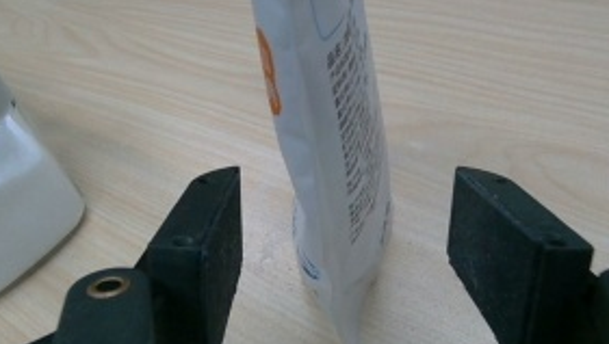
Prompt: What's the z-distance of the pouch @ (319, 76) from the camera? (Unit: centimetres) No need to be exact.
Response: 9 centimetres

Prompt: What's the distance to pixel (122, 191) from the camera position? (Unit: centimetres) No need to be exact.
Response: 23 centimetres

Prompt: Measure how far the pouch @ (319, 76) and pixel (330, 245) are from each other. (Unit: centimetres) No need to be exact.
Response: 5 centimetres

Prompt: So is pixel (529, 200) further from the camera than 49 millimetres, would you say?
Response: yes

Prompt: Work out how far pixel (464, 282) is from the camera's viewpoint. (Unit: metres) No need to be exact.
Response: 0.10 metres

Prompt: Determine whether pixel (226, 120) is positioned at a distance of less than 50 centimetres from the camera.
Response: yes

